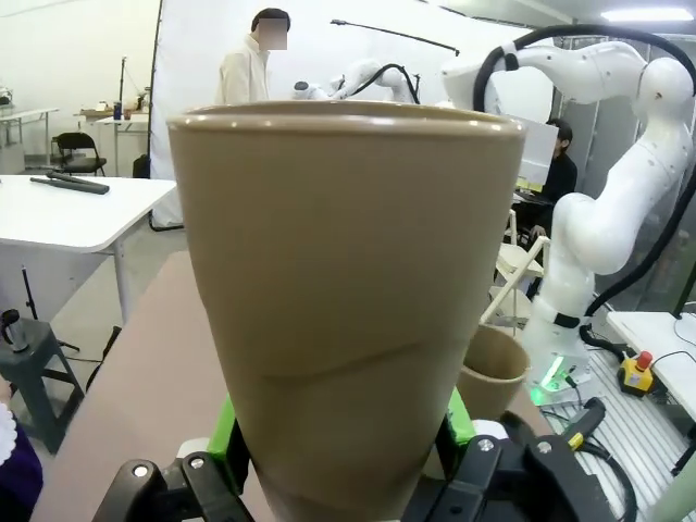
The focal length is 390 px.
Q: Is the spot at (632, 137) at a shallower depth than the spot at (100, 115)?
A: yes
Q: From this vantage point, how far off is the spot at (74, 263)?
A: 2.22 m
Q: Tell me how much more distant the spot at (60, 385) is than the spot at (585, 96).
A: 0.65 m
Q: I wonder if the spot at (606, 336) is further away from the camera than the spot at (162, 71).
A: no
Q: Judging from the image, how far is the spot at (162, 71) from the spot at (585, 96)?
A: 2.80 m
